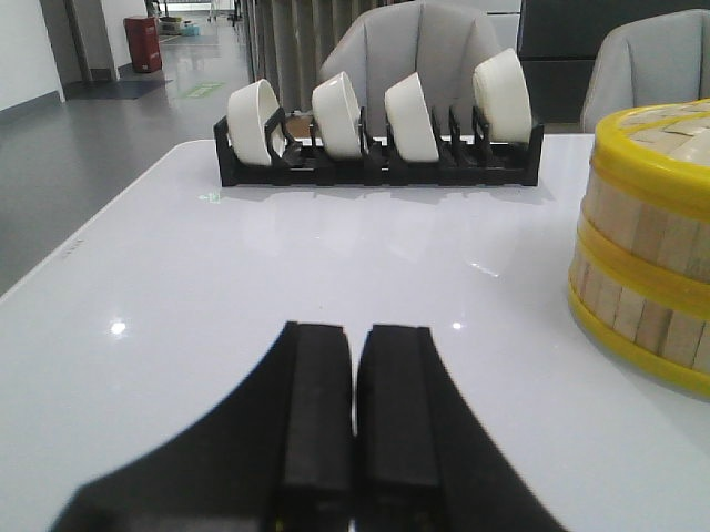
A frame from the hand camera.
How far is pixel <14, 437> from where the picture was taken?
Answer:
13.1 in
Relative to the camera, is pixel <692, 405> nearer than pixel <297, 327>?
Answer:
no
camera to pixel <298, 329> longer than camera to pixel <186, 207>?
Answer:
no
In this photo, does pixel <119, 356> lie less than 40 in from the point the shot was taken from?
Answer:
yes
